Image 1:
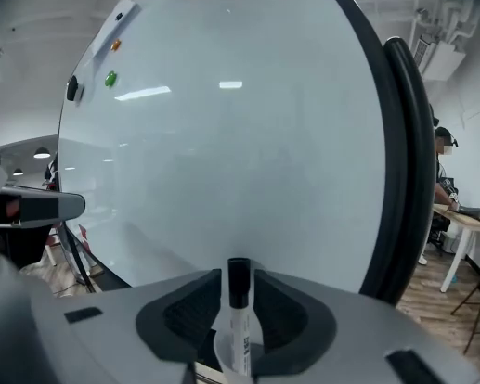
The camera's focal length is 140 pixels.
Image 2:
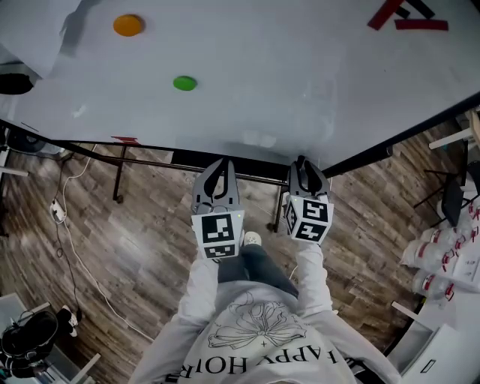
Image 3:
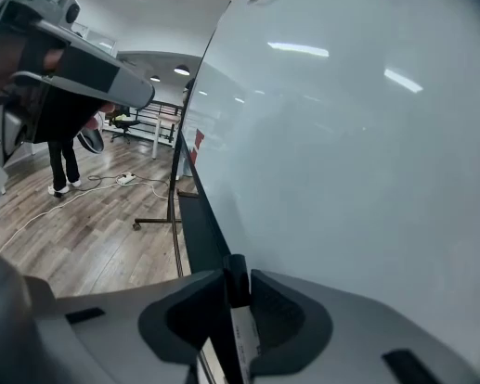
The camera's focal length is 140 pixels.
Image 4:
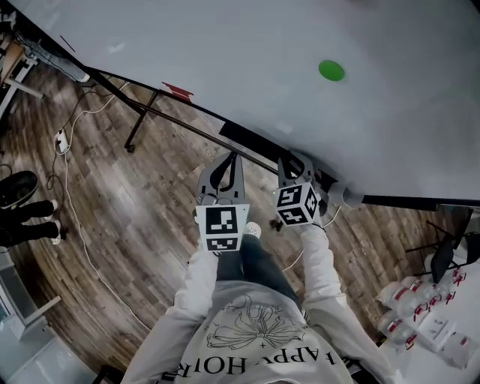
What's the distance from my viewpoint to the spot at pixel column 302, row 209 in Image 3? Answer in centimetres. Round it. The depth is 9 cm.
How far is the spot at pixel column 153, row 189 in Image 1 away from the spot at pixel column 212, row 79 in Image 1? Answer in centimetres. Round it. 12 cm
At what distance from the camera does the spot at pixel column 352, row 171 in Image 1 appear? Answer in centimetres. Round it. Roughly 8 cm.
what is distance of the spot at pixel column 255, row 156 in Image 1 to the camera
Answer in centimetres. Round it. The spot at pixel column 255, row 156 in Image 1 sits about 10 cm away.
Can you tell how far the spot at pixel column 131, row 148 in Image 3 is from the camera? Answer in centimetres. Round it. Looks like 275 cm.
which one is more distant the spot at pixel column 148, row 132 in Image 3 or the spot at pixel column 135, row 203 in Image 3 the spot at pixel column 148, row 132 in Image 3
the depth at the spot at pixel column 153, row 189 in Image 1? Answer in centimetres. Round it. Roughly 14 cm from the viewpoint.
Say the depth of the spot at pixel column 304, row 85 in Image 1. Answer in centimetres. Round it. Roughly 8 cm.
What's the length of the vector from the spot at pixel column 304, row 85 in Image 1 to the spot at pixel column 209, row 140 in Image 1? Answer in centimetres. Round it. It's about 8 cm.
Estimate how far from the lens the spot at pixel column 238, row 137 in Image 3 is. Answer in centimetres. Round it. The spot at pixel column 238, row 137 in Image 3 sits about 18 cm away.
